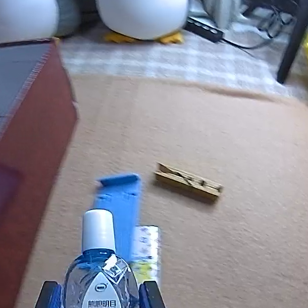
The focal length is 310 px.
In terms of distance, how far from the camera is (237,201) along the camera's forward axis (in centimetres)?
26.5

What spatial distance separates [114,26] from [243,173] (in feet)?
0.843

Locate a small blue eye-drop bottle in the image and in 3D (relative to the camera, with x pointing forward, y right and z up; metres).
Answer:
(100, 304), at (0.101, -0.018, -0.054)

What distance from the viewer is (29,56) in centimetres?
25.4

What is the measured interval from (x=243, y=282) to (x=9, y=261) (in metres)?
0.177

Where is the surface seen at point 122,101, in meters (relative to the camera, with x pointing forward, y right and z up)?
(0.340, -0.033, 0.058)

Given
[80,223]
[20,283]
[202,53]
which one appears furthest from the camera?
[202,53]

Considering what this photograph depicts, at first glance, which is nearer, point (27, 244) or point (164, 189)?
point (27, 244)

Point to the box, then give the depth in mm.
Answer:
(7, 172), 187 mm

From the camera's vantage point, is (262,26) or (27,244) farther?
(262,26)

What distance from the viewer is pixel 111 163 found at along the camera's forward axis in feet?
0.941

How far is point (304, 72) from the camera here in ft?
1.275

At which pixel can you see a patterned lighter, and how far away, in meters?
[146, 250], 0.227 meters

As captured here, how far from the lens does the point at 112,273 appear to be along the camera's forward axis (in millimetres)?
110

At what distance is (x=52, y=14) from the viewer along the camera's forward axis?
0.379m

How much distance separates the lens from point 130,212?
24.4 cm

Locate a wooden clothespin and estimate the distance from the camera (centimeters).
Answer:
(188, 182), 26.2 centimeters

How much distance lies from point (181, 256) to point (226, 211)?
0.056 m

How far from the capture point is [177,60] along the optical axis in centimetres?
39.1

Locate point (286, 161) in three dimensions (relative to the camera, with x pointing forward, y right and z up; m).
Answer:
(0.294, 0.134, -0.003)

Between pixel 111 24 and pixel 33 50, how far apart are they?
17.5 cm
